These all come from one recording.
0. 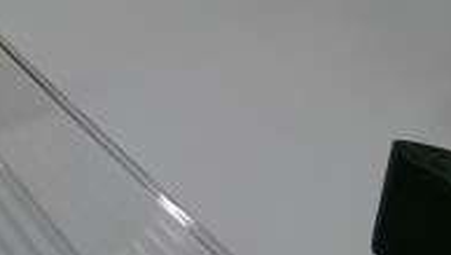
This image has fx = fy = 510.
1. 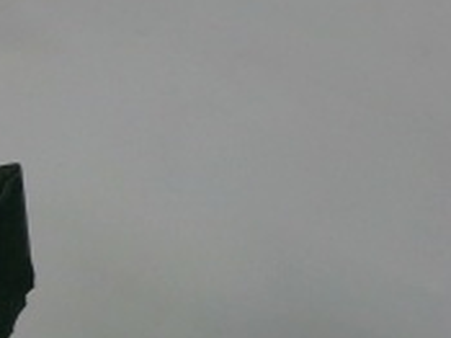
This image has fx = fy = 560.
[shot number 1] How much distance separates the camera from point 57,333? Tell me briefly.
Its depth is about 18.0 centimetres.
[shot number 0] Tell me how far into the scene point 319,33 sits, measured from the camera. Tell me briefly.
45.8 centimetres or so.
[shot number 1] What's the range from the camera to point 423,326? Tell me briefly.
About 18.4 centimetres from the camera.
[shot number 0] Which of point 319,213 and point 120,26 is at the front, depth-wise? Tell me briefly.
That would be point 319,213.
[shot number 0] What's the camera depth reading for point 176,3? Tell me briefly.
About 44.4 centimetres.
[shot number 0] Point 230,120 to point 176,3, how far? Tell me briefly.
About 15.7 centimetres.
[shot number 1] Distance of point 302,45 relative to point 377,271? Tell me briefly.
Just about 13.4 centimetres.
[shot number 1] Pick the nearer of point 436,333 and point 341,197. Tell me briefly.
It looks like point 436,333 is nearer.
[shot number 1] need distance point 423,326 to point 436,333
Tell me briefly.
roughly 0.4 centimetres
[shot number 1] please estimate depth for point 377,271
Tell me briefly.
It's roughly 19.7 centimetres from the lens.
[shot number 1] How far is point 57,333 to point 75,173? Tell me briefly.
Best guess: 6.8 centimetres.
